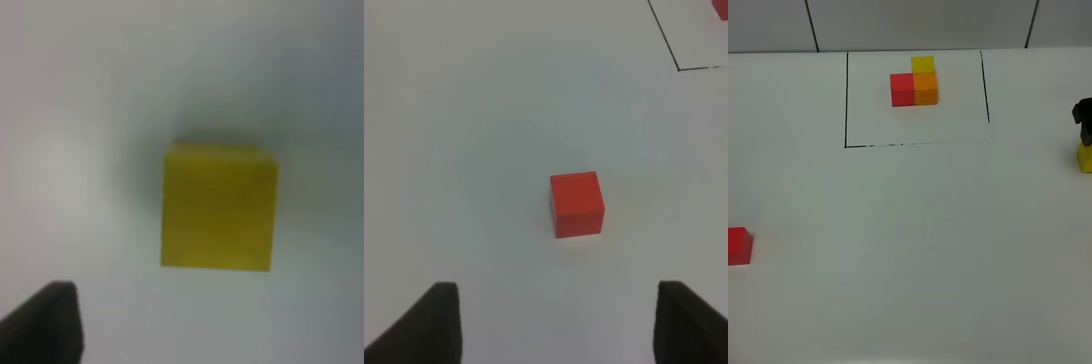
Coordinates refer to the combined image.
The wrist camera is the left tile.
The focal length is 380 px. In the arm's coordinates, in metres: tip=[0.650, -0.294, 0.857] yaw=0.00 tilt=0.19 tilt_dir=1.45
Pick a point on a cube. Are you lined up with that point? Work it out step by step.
Cube: pixel (218, 209)
Going straight down, the gripper lands at: (226, 240)
Gap right in the picture ≈ -0.003 m
Gap up in the picture ≈ 0.014 m
Picture right, in the arm's axes = (cos(yaw), sin(yaw)) = (cos(0.00), sin(0.00)) = (1.000, 0.000)
Picture up, in the arm's axes = (-sin(yaw), cos(yaw)) = (0.000, 1.000)
Move = gap right × picture right + gap up × picture up = -0.003 × (1.000, 0.000) + 0.014 × (0.000, 1.000) = (-0.003, 0.014) m
New position = tip + move = (0.650, -0.294) + (-0.003, 0.014) = (0.647, -0.280) m
Length of the move = √((-0.003)² + 0.014²) = 0.014 m
Lined up (within 0.02 m)? 0.014 < 0.02, so yes
